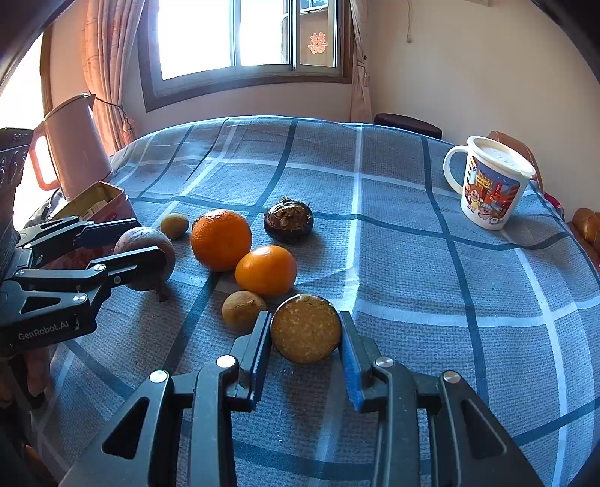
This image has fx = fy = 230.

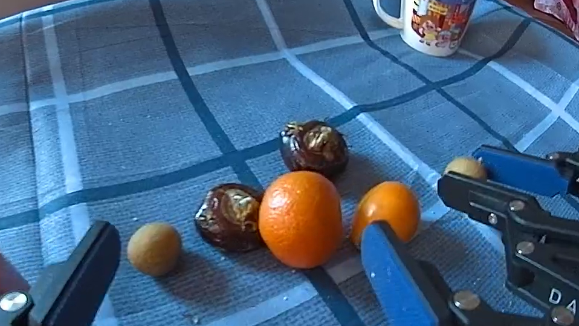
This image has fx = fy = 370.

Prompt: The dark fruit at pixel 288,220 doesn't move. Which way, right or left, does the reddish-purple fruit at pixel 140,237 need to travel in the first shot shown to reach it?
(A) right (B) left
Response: A

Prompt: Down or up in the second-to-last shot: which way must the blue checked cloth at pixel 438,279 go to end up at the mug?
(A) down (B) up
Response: B

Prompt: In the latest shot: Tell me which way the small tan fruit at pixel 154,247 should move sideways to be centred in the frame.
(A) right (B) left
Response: A

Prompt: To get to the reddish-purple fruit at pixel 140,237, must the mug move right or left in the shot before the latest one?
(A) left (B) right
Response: A

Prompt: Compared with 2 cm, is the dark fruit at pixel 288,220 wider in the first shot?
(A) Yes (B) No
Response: A

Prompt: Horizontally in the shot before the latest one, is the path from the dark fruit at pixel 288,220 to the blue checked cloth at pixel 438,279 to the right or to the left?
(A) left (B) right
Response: B

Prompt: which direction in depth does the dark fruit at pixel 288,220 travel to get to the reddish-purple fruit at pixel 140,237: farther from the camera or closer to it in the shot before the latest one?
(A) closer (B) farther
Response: A

